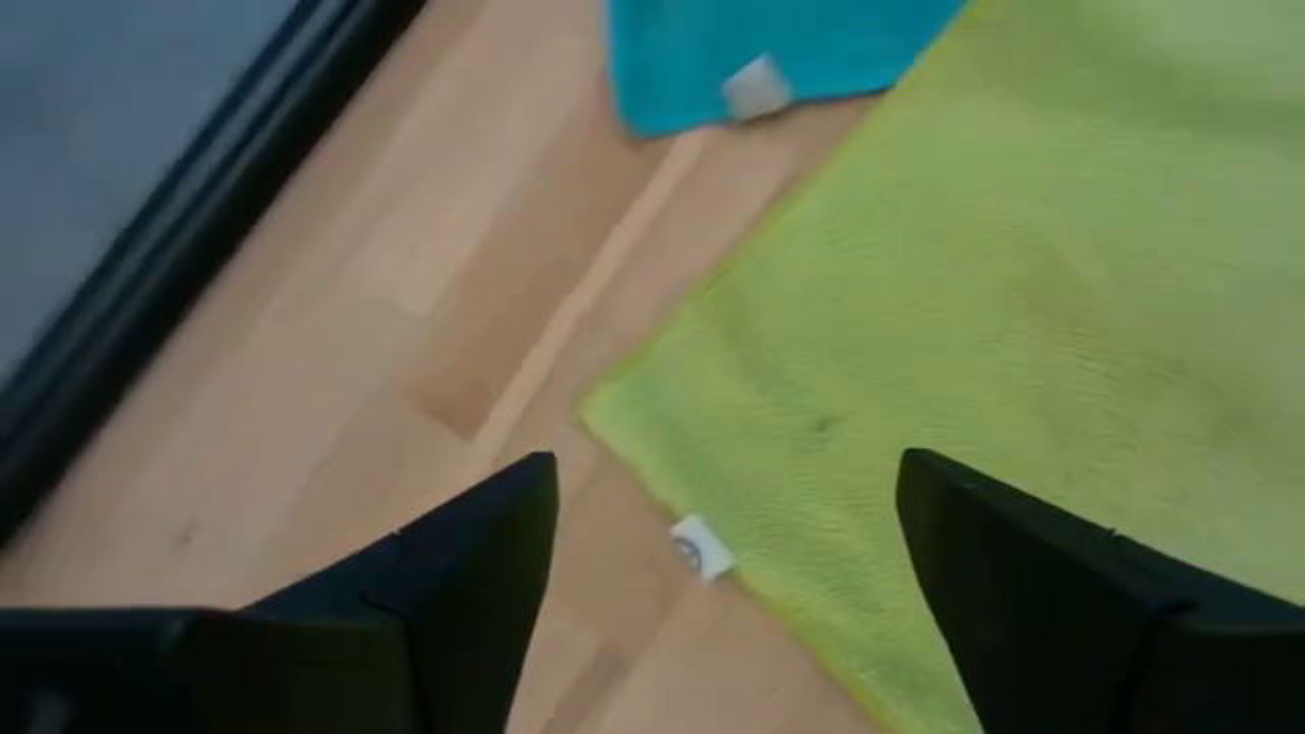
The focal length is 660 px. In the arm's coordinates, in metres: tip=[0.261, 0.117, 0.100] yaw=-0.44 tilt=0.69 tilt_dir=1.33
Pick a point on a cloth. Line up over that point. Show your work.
Cloth: at (845, 43)
Where the gripper would land: (745, 539)
Offset right in the picture ≈ 0.046 m
Offset up in the picture ≈ 0.181 m
Picture right, in the arm's axes = (cos(yaw), sin(yaw)) = (cos(-0.44), sin(-0.44)) = (0.905, -0.426)
Picture up, in the arm's axes = (-sin(yaw), cos(yaw)) = (0.426, 0.905)
Move = offset right · picture right + offset up · picture up = 0.046 · (0.905, -0.426) + 0.181 · (0.426, 0.905) = (0.119, 0.144) m
Goal = tip + move = (0.261, 0.117) + (0.119, 0.144) = (0.380, 0.261) m
Distance to move = √(0.119² + 0.144²) = 0.187 m
Lined up before the move (within 0.02 m)? 0.187 ≥ 0.02, so no
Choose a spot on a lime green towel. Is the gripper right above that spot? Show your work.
Lime green towel: at (1012, 298)
Where the gripper would land: (745, 539)
Offset right in the picture ≈ 0.090 m
Offset up in the picture ≈ 0.074 m
Picture right, in the arm's axes = (cos(yaw), sin(yaw)) = (cos(-0.44), sin(-0.44)) = (0.905, -0.426)
Picture up, in the arm's axes = (-sin(yaw), cos(yaw)) = (0.426, 0.905)
Move = offset right · picture right + offset up · picture up = 0.090 · (0.905, -0.426) + 0.074 · (0.426, 0.905) = (0.113, 0.029) m
Goal = tip + move = (0.261, 0.117) + (0.113, 0.029) = (0.374, 0.146) m
Distance to move = √(0.113² + 0.029²) = 0.117 m
Lined up (within 0.02 m)? 0.117 ≥ 0.02, so no
